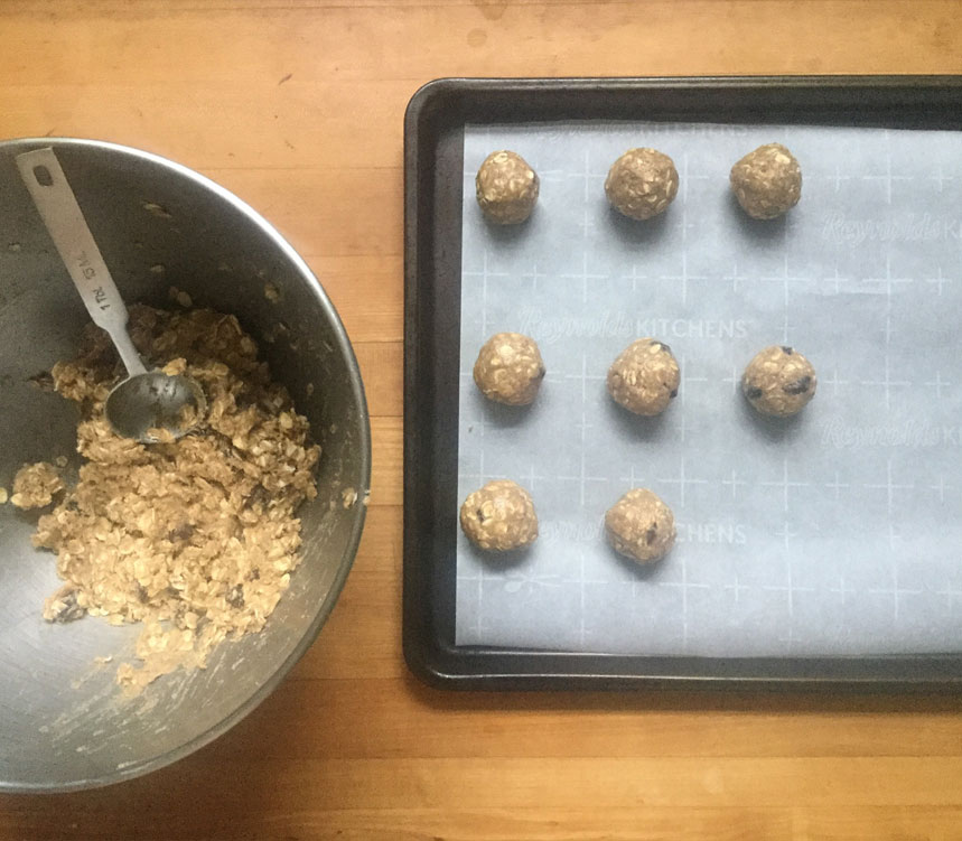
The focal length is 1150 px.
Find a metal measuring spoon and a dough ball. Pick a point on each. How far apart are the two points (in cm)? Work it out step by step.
Metal measuring spoon: at (109, 311), depth ≈ 51.7 cm
Dough ball: at (644, 377), depth ≈ 55.6 cm
Gap in the image plane ≈ 24.7 cm
Depth gap = 55.6 − 51.7 = 3.9 cm
Distance = √(gap in the image plane² + depth gap²) = √(24.7² + 3.9²) = 25.0 cm
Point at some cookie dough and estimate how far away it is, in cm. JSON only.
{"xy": [181, 496], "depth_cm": 53.8}
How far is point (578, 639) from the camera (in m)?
0.575
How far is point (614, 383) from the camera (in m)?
0.568
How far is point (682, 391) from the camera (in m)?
0.582
